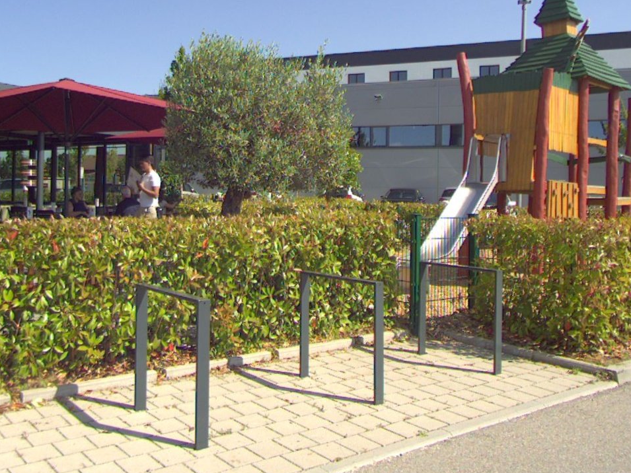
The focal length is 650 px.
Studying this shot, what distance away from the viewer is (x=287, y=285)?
19.4 ft

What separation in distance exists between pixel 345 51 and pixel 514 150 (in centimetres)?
5659

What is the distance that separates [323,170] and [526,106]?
540cm

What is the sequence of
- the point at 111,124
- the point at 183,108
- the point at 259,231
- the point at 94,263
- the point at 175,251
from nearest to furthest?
the point at 94,263
the point at 175,251
the point at 259,231
the point at 183,108
the point at 111,124

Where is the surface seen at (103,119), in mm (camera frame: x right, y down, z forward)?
(-4464, -2345, 13090)

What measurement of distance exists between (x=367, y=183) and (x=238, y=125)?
96.8 feet

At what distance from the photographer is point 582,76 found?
38.1 ft

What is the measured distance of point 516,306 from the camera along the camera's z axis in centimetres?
635

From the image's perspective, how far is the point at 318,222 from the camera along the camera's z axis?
6094mm

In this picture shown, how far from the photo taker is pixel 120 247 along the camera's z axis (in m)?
4.61

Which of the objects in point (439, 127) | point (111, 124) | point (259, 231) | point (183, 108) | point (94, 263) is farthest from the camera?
point (439, 127)

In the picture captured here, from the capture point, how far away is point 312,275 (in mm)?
6067

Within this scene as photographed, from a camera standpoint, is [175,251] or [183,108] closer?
[175,251]

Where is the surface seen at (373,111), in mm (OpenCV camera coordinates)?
(3013, -6434, 35129)

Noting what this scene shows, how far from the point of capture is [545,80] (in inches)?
432

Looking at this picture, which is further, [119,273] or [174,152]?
[174,152]

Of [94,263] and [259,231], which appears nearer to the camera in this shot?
[94,263]

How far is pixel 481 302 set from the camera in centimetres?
681

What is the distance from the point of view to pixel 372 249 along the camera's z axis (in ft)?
22.3

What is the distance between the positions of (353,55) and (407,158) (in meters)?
33.2

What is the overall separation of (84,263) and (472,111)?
8.58 m

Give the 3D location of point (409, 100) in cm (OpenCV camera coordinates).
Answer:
(479, -683, 3456)

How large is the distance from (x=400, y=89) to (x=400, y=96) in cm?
32
